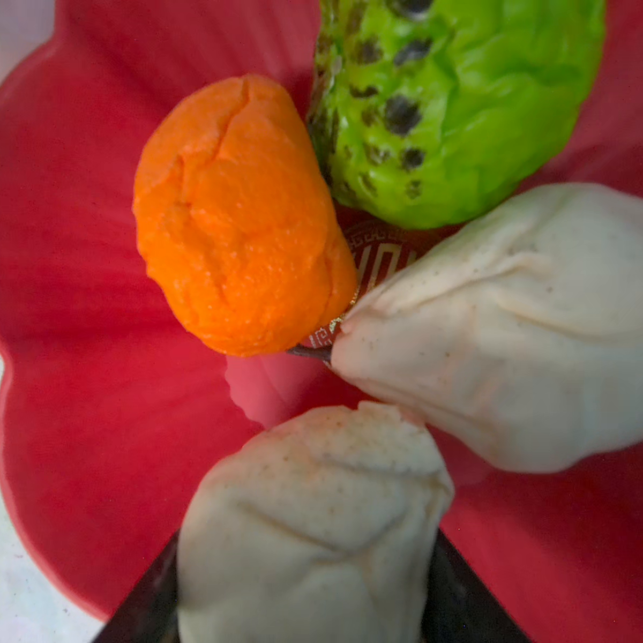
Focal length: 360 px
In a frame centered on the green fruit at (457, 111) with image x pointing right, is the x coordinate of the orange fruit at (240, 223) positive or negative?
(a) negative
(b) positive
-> (a) negative
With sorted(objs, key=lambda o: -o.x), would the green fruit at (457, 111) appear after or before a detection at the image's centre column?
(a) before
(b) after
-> (a) before
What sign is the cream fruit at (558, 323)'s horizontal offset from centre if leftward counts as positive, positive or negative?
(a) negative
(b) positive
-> (a) negative
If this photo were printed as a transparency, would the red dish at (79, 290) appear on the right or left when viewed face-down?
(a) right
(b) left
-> (a) right
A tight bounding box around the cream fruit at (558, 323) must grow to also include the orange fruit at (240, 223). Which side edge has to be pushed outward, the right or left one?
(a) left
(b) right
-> (a) left
